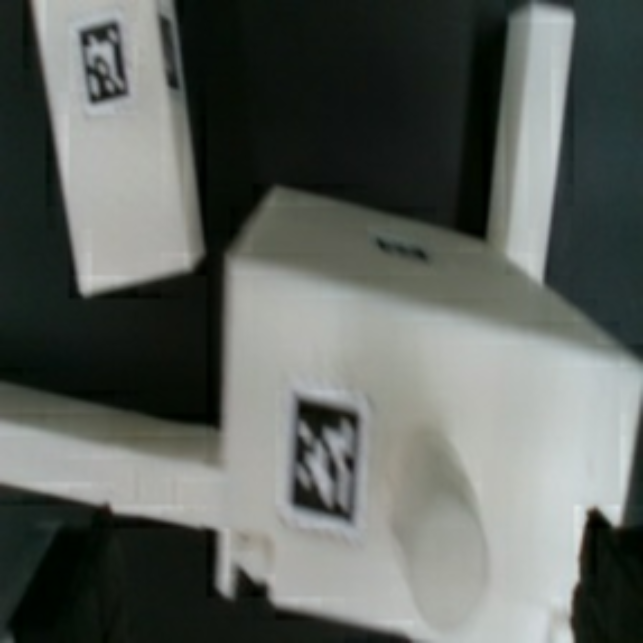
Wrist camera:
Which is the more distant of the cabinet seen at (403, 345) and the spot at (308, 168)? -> the spot at (308, 168)
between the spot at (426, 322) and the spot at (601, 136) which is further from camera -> the spot at (601, 136)
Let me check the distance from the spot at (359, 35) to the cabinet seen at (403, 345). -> 147 millimeters
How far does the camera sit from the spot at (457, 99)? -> 252 millimeters
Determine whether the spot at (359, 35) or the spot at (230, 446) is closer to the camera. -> the spot at (230, 446)
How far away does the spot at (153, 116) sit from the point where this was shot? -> 224 millimeters
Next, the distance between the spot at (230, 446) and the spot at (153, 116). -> 130 millimeters
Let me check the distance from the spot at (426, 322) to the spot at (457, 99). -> 146 millimeters
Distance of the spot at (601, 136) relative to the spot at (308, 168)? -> 164 millimeters
